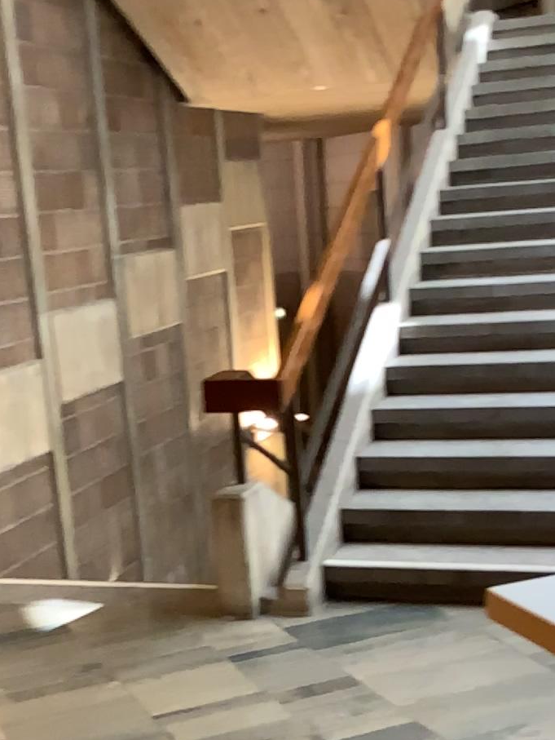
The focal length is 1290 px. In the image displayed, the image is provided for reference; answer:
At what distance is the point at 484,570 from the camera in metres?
4.89

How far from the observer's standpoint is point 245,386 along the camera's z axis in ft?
16.4

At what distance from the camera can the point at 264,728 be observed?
3905 millimetres

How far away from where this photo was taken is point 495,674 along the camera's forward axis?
4200mm
